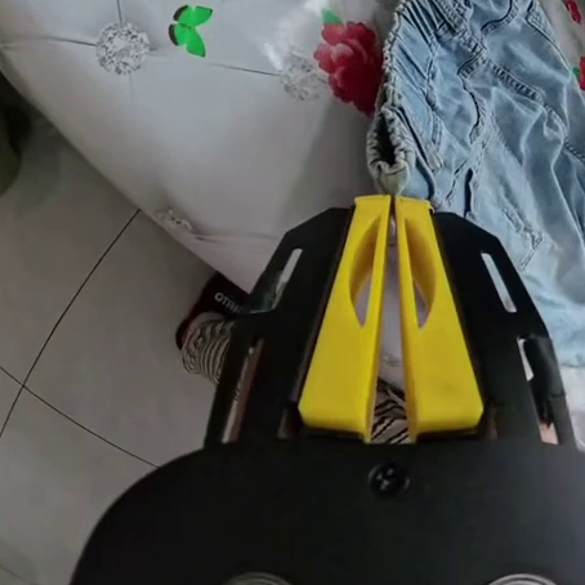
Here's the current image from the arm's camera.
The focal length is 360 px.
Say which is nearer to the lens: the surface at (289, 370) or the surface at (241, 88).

The surface at (289, 370).

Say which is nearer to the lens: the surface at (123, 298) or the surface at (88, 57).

The surface at (88, 57).

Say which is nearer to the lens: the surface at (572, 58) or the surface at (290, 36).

The surface at (290, 36).

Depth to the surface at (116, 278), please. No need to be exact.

37 in.

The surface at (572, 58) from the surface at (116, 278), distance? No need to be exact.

45 in.

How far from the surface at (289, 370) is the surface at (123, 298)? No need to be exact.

39 in.

